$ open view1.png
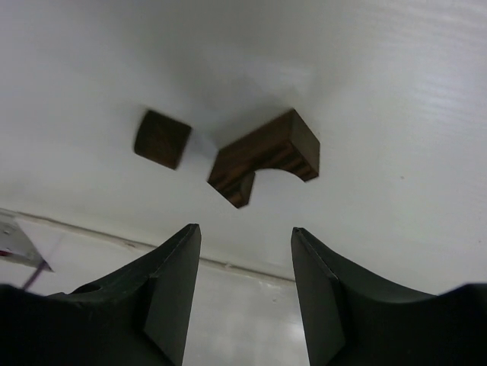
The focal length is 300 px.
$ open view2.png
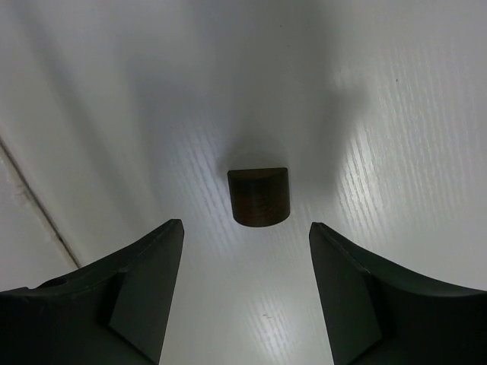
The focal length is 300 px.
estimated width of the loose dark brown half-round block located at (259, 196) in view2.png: 3 cm
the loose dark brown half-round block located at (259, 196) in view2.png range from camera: 17 cm
